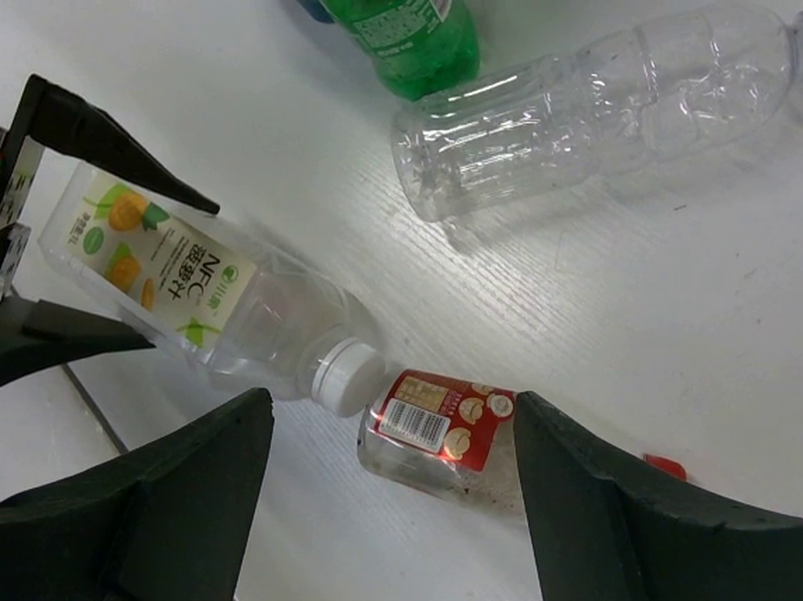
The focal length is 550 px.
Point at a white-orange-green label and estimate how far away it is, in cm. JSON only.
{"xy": [185, 279], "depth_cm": 28.4}
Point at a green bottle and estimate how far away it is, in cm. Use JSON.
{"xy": [422, 48], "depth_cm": 27.7}
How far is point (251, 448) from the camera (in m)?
0.131
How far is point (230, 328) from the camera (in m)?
0.270
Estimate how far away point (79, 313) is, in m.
0.273
